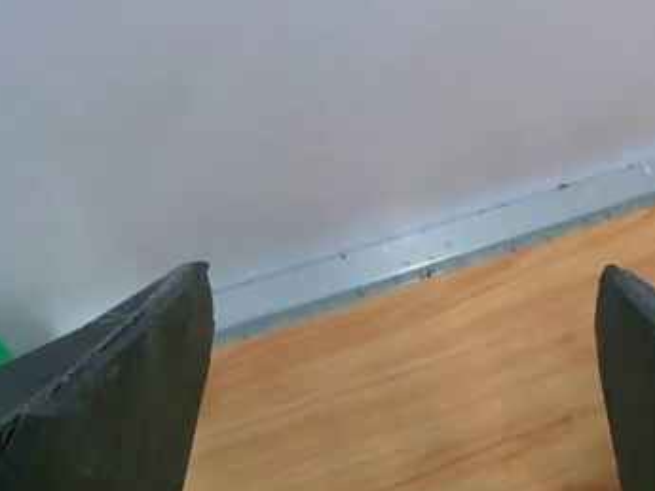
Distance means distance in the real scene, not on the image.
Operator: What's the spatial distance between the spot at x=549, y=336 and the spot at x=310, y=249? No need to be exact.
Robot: 13 cm.
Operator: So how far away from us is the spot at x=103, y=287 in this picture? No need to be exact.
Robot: 40 cm.
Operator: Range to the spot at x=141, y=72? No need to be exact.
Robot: 27 cm.
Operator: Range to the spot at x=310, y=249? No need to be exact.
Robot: 44 cm.
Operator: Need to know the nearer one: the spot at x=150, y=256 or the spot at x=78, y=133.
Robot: The spot at x=78, y=133.
